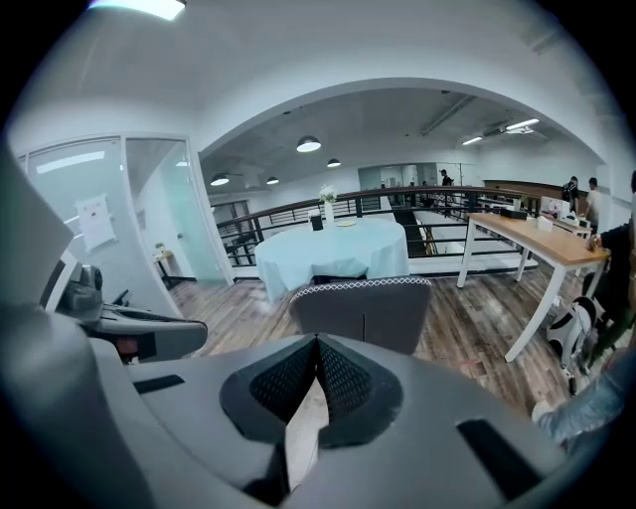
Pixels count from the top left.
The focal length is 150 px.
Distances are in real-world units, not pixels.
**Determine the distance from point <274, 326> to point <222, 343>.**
approximately 0.53 metres

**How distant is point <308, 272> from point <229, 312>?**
approximately 1.51 metres

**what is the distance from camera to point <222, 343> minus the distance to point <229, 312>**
approximately -0.42 metres

